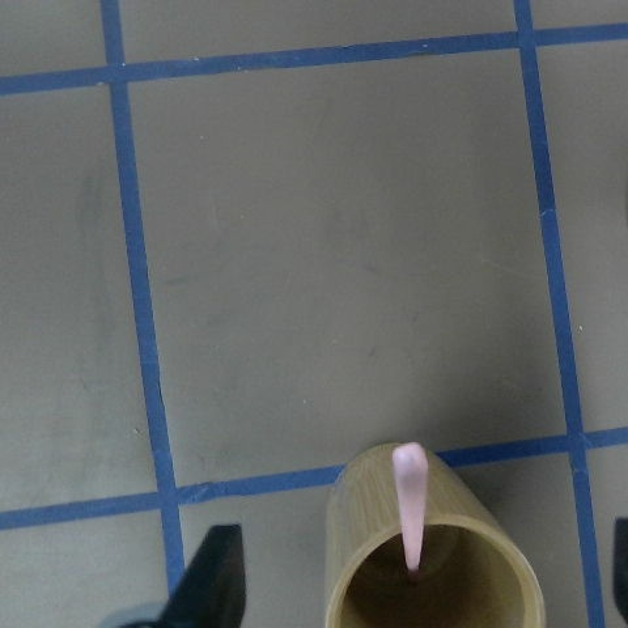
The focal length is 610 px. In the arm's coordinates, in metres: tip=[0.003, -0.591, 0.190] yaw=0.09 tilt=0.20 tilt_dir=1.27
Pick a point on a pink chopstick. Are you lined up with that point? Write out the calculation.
Pink chopstick: pixel (410, 503)
Where the gripper would land: (414, 514)
Gap right in the image ≈ -0.002 m
Gap up in the image ≈ 0.006 m
Image right, in the arm's axes = (cos(yaw), sin(yaw)) = (cos(0.09), sin(0.09)) = (0.996, 0.090)
Image up, in the arm's axes = (-sin(yaw), cos(yaw)) = (-0.090, 0.996)
Move = gap right × image right + gap up × image up = -0.002 × (0.996, 0.090) + 0.006 × (-0.090, 0.996) = (-0.003, 0.006) m
Target = tip + move = (0.003, -0.591) + (-0.003, 0.006) = (0.000, -0.585) m
Distance to move = √((-0.003)² + 0.006²) = 0.007 m
Lined up (within 0.02 m)? 0.007 < 0.02, so yes
